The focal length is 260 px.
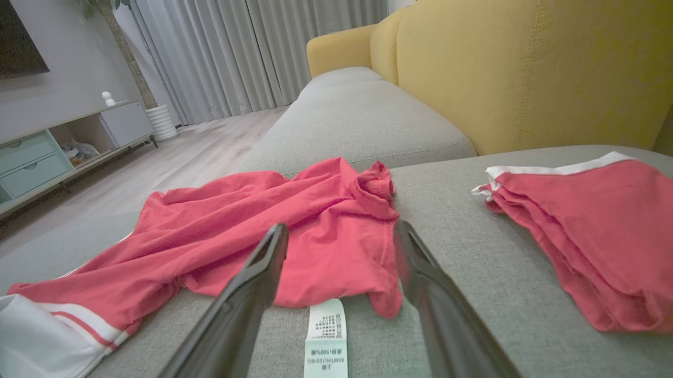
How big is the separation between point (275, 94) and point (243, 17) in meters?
0.904

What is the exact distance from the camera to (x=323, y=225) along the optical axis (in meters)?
0.251

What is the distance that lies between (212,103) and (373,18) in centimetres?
230.5

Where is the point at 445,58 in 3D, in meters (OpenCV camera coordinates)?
(0.296, -0.415, 0.696)

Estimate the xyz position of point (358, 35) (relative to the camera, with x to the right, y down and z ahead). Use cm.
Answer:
(20.0, -159.0, 232.8)

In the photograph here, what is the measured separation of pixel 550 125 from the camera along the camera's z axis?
442 millimetres

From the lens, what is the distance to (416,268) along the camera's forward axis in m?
0.080

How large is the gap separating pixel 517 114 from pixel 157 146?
124.43 inches

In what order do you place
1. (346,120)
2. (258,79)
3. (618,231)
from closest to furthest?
1. (618,231)
2. (346,120)
3. (258,79)

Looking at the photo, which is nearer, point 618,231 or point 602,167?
point 618,231

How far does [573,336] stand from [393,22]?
161.7cm

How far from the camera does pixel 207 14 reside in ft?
9.685

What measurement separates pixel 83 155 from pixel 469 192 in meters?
2.888

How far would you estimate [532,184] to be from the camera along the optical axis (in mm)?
209

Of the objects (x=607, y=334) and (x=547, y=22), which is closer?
(x=607, y=334)

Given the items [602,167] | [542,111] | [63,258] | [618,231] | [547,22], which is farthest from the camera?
[542,111]

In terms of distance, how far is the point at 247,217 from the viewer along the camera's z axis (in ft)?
0.962

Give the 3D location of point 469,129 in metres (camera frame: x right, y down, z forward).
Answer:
(0.308, -0.187, 0.595)

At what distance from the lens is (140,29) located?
9.843ft

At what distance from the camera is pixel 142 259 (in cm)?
24.9

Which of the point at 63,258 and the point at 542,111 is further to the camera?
the point at 542,111

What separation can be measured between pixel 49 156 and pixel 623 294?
2.620m

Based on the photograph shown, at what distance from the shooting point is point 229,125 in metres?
3.017
